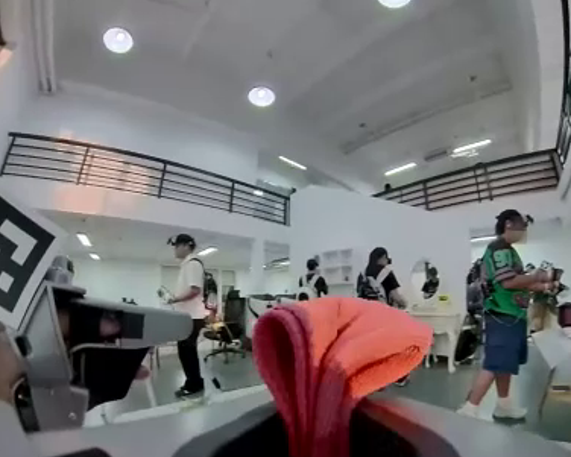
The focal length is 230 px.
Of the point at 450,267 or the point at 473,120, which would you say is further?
the point at 473,120

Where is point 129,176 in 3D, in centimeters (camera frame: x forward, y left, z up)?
(387.9, 277.7, 99.7)

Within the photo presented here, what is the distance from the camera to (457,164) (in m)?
4.674

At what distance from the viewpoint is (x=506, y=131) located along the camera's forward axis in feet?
12.745

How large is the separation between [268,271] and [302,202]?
1.783 metres

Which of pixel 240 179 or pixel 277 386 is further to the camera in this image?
pixel 240 179

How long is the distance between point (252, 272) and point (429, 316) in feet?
11.240

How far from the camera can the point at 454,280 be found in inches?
104.79

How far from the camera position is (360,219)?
4.027 meters

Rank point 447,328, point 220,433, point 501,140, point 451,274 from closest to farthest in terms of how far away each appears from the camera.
point 220,433 < point 447,328 < point 451,274 < point 501,140

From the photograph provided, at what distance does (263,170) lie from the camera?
18.921ft

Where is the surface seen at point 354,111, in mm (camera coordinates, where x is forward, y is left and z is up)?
(5399, -1607, 2953)

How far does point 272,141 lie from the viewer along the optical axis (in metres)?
5.745

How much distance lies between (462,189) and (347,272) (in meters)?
3.152

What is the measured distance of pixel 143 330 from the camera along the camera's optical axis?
14.5 centimetres

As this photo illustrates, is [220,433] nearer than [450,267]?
Yes

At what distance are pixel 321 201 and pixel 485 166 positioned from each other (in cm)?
362.4

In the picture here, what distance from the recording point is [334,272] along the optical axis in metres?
4.114

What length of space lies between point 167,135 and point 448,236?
5396 millimetres

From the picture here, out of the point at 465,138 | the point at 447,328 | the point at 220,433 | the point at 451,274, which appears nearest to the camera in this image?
the point at 220,433

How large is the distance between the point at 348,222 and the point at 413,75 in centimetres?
354.5

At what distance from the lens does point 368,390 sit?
0.070 meters

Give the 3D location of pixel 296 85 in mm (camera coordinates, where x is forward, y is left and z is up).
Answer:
(4798, -165, 3120)
